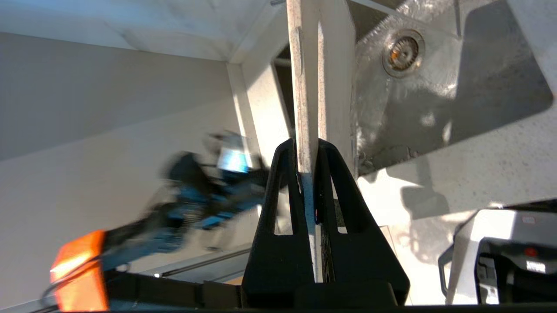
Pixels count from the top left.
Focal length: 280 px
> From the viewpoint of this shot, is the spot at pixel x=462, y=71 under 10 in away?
No.
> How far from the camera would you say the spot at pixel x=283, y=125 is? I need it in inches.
30.3 in.
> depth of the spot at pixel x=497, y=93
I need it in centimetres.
52.4 cm.
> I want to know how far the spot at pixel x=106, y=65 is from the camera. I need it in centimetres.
74.0 cm.
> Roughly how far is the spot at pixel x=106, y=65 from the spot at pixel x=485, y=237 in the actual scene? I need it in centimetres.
134.4 cm.
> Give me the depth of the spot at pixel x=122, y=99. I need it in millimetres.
736 mm.
